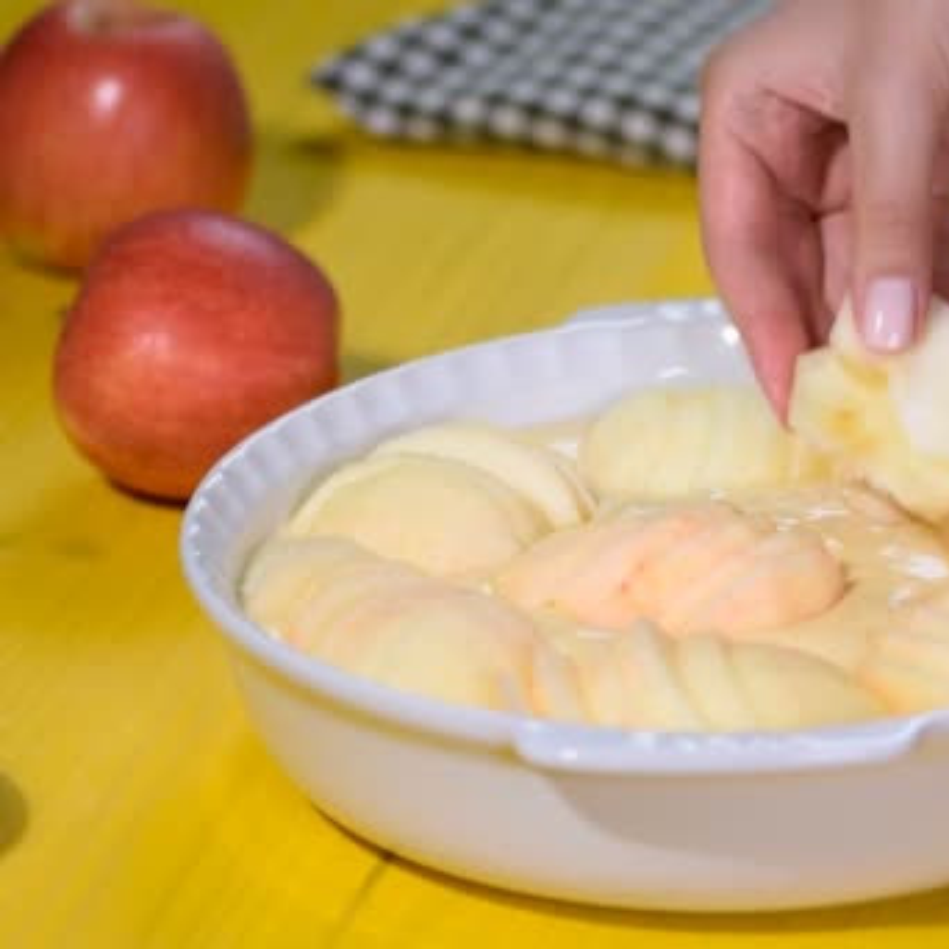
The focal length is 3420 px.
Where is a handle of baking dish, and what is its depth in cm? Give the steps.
Position in the image: (708, 750)
Edge pixels: (517, 750), (917, 745)
Span in pixels = sqrt((917 - 517)**2 + (750 - 745)**2) = 400 px
Physical span ~ 8.6 cm
Distance = focal length * physical span / span in pixels = 3420 * 8.6 / 400 = 73.5 cm
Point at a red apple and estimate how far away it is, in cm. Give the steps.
Position in the image: (190, 345)
Edge pixels: (76, 445), (298, 251)
Span in pixels = sqrt((298 - 76)**2 + (445 - 251)**2) = 295 px
Physical span ~ 8.8 cm
Distance = focal length * physical span / span in pixels = 3420 * 8.8 / 295 = 102.0 cm
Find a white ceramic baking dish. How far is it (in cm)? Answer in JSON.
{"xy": [706, 778], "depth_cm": 74.1}
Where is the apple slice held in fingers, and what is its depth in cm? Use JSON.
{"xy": [903, 409], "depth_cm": 85.6}
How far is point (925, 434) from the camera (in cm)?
85.4
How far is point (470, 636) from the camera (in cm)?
79.7
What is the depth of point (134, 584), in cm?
97.6
